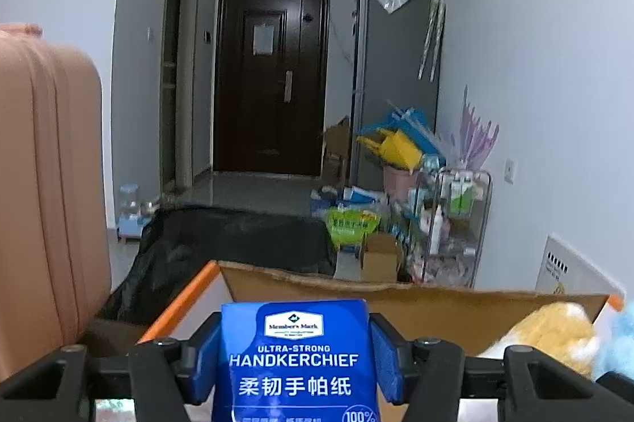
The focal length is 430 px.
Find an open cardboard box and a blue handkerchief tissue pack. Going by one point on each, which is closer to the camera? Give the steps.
Open cardboard box: pixel (414, 299), depth ≈ 30.1 cm
Blue handkerchief tissue pack: pixel (296, 366), depth ≈ 11.9 cm
Compare the depths: 11.9 < 30.1
Closer to the camera: blue handkerchief tissue pack
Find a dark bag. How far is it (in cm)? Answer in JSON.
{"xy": [237, 237], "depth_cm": 102.7}
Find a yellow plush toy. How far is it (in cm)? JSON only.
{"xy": [550, 333], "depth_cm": 18.8}
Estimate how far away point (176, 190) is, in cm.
378.6
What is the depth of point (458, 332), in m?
0.302
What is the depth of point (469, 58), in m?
2.014
